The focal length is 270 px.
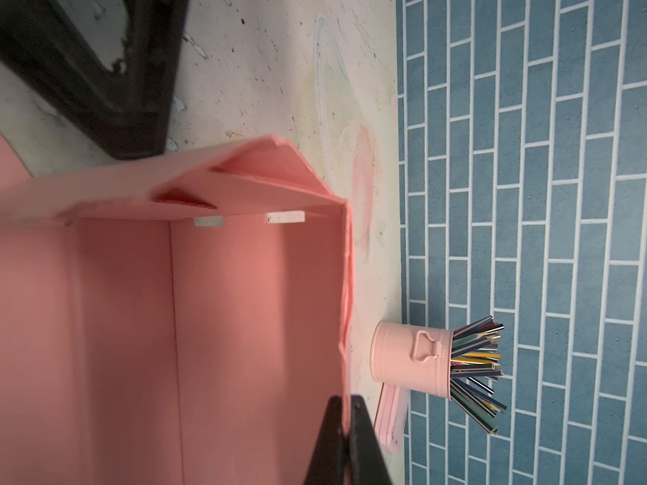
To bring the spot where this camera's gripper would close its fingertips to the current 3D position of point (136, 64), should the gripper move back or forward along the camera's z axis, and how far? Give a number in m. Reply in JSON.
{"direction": "back", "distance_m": 0.020}

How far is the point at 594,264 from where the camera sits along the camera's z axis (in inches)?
16.69

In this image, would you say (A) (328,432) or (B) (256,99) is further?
(B) (256,99)

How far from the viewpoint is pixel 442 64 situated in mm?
523

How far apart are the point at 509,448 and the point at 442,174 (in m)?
0.536

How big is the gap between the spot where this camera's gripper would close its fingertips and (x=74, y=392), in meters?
0.109

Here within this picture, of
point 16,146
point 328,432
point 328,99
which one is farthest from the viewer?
point 328,99

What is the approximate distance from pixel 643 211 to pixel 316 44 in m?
0.532

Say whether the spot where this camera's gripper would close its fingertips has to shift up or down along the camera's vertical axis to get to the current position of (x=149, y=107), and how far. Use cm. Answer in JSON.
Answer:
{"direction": "up", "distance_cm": 8.7}

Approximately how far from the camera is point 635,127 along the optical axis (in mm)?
390

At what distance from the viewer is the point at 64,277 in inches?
4.54

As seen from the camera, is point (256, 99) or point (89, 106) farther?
point (256, 99)

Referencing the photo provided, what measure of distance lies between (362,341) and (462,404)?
0.153 metres

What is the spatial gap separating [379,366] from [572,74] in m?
0.537

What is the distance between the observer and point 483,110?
493mm

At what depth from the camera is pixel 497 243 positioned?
49.5 cm

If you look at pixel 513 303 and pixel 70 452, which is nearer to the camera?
pixel 70 452

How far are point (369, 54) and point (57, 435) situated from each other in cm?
47.6

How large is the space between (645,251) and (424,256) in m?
0.338

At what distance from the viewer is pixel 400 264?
1.957ft

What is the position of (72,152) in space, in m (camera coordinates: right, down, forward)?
(-0.103, -0.035, 0.123)

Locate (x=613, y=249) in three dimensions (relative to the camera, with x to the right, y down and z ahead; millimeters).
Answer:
(473, 11, 411)

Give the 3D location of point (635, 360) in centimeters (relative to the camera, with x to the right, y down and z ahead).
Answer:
(51.6, 18.1, 40.6)

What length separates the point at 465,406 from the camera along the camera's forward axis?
34.7cm

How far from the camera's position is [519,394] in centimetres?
49.6

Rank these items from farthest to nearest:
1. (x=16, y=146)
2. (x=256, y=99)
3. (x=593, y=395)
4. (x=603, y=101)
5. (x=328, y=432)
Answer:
(x=593, y=395)
(x=603, y=101)
(x=256, y=99)
(x=16, y=146)
(x=328, y=432)

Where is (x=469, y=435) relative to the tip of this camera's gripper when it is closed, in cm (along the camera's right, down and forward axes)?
(31.0, 33.6, 45.9)
